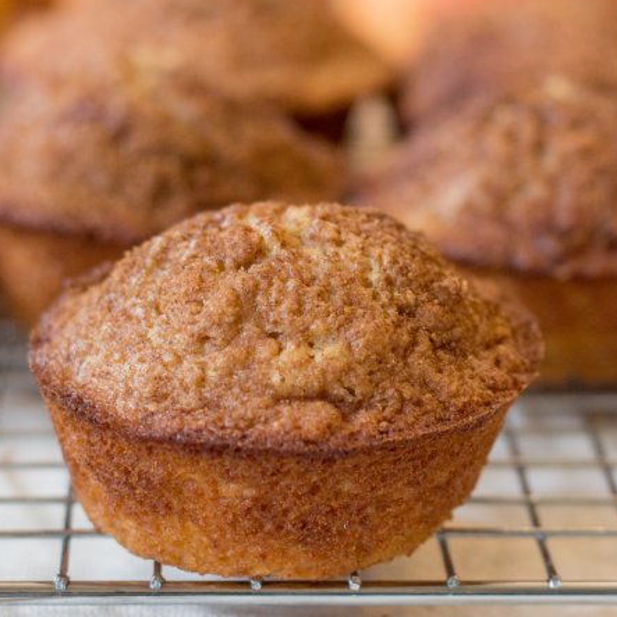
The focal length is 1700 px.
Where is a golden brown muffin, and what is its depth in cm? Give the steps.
Location: (280, 390)
Endpoints: (46, 403), (535, 365)
Span in pixels = sqrt((535 - 46)^2 + (403 - 365)^2) = 490 px
True span ≈ 7.6 cm
Depth = focal length * true span / span in pixels = 1700 * 7.6 / 490 = 26.4 cm
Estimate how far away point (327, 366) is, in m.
0.257
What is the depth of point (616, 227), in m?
0.332
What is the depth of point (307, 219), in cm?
27.6
